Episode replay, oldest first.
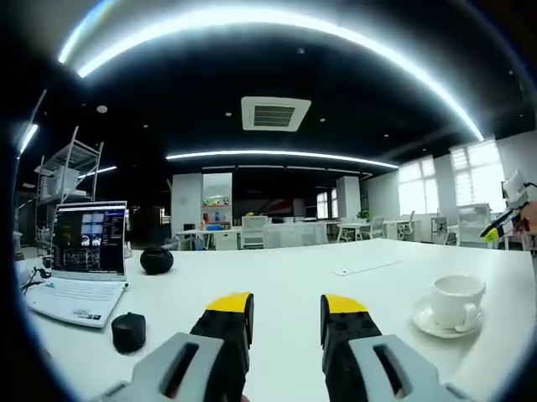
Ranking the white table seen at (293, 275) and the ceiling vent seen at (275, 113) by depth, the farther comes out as the ceiling vent.
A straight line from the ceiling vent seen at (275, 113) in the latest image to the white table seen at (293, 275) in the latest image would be 2.46m long.
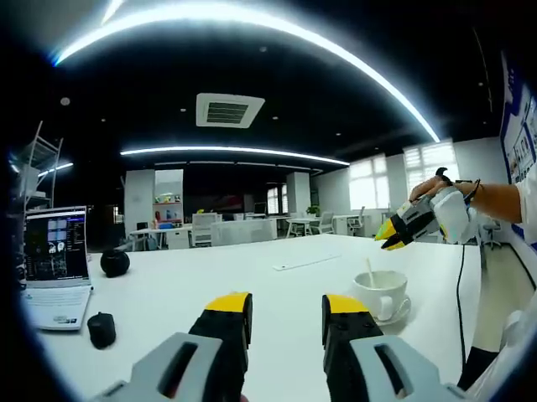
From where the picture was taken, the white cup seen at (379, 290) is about 0.22m away.
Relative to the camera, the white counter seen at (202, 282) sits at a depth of 0.47m.
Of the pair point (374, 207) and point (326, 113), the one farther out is point (374, 207).
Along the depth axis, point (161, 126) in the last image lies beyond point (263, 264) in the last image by 1.61m.
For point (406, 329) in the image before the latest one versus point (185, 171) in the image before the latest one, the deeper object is point (185, 171) in the image before the latest one.
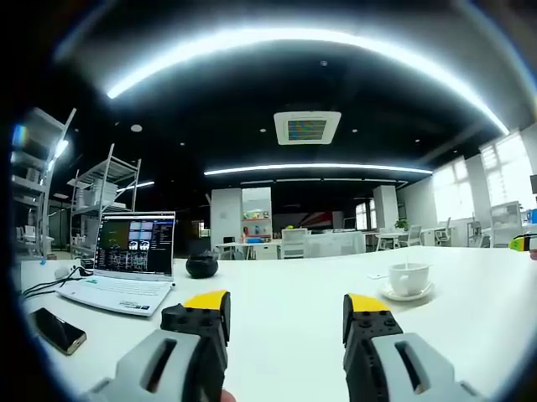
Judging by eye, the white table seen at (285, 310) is 0.35m from the camera.
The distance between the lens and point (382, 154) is 3.45m.
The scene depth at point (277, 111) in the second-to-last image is 2.58m.
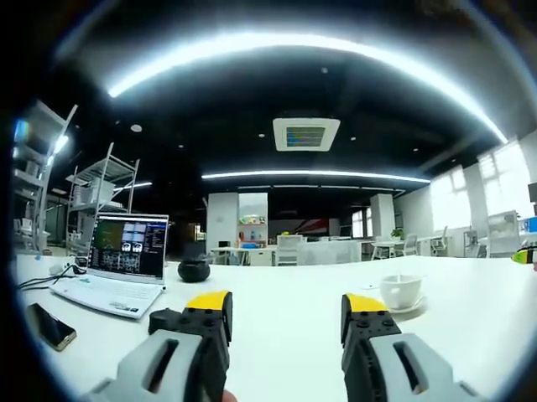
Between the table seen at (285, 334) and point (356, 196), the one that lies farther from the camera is point (356, 196).
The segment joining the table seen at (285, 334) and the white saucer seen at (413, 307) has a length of 0.28m.
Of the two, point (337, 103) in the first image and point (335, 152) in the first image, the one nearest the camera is point (337, 103) in the first image.
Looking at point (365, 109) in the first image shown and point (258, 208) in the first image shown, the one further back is point (258, 208) in the first image shown.
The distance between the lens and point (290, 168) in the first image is 5.38m.
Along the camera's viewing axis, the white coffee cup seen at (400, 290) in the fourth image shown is 0.27m out.
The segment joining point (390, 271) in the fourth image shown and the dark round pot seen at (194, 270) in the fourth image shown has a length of 0.85m.
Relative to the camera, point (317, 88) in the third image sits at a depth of 1.76m.
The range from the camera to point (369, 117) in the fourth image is 2.10m.
